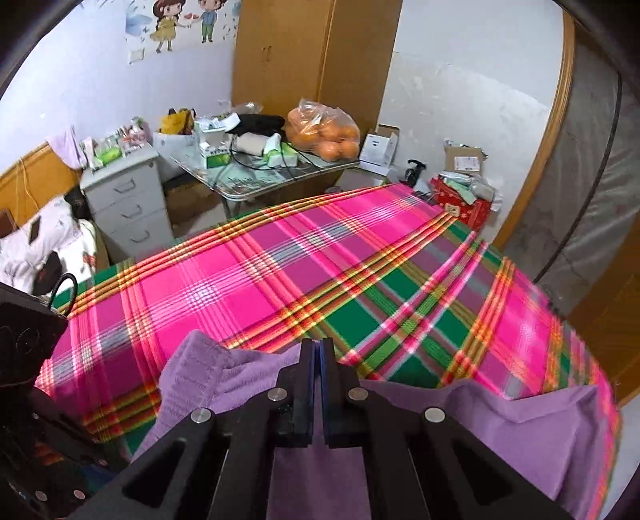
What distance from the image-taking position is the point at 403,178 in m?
1.29

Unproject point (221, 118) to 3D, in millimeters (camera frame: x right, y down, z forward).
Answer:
(-368, -613, 737)

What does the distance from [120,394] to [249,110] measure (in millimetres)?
1057

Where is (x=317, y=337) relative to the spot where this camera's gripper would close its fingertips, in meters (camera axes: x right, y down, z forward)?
(-0.002, 0.012, 0.071)

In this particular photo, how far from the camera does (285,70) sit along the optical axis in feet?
2.84

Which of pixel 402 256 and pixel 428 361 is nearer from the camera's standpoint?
pixel 428 361

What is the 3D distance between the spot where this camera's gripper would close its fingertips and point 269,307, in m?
0.10

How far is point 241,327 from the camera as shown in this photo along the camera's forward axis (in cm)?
19.7

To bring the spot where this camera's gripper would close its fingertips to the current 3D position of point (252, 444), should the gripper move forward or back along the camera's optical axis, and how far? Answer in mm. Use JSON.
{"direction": "back", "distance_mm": 77}

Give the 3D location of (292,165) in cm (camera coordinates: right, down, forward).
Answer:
(-8.2, -36.6, 73.3)

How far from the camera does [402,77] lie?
993 mm

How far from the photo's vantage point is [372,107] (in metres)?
1.16

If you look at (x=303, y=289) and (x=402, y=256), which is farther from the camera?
(x=402, y=256)

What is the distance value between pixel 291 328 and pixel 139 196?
3.791 feet

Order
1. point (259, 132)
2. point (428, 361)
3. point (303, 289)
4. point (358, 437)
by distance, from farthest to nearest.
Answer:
point (259, 132) > point (303, 289) > point (428, 361) > point (358, 437)

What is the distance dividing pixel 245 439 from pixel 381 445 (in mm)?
36

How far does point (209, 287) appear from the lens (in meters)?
0.22

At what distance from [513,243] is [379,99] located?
49.07 inches

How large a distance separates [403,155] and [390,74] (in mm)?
533

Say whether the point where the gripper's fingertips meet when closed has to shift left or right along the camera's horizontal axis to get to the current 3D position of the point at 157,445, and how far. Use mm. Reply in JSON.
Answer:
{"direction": "left", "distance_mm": 45}

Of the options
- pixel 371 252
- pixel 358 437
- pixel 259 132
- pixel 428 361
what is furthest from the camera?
pixel 259 132

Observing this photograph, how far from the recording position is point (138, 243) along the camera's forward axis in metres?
1.02

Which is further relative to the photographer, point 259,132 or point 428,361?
point 259,132

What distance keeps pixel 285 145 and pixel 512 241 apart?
1.48 m

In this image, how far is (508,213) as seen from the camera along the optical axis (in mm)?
981

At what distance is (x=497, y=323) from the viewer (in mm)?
234

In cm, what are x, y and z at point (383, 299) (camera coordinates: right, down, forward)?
(6.5, 2.1, 23.7)
